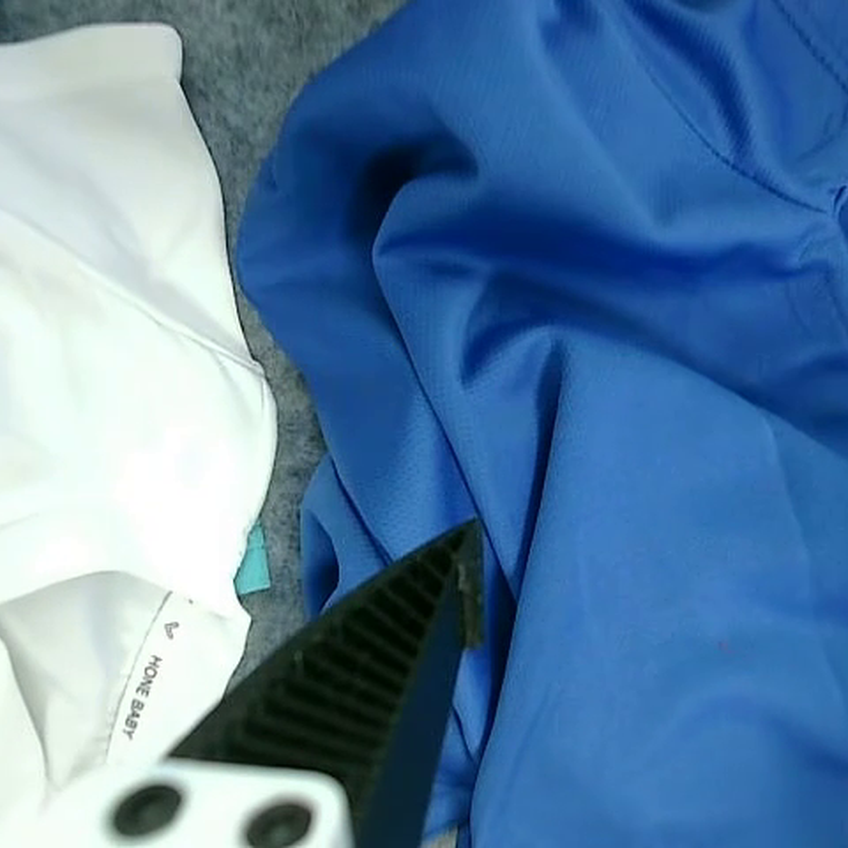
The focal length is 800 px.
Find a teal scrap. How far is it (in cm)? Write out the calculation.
Position in the image: (249, 562)
Edge pixels: (252, 530), (252, 592)
Size in the image = 592 - 530 = 62 px
Actual size ≈ 1.8 cm
Distance = focal length * actual size / size in the image = 800 * 1.8 / 62 = 23.2 cm
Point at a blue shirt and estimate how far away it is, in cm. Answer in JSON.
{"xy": [707, 407], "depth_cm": 22.3}
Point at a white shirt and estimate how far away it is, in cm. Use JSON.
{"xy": [89, 354], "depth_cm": 20.3}
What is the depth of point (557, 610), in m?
0.221
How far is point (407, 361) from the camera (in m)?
0.217
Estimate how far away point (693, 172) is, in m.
0.210
